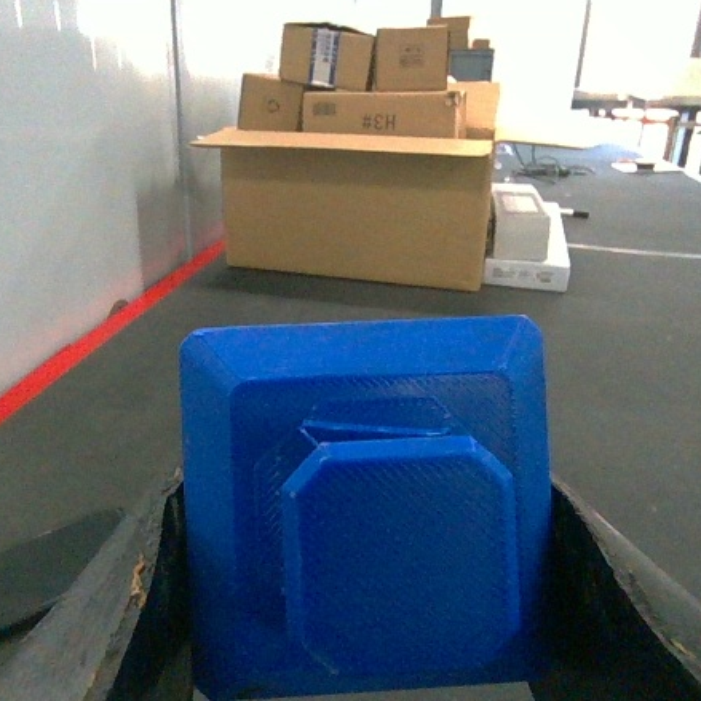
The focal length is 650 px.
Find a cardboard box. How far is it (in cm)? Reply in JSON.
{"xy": [326, 55], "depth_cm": 109.8}
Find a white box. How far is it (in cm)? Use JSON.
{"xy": [543, 277], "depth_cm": 111.2}
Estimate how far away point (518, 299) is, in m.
1.076
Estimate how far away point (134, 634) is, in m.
0.063
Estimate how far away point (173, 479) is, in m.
0.083
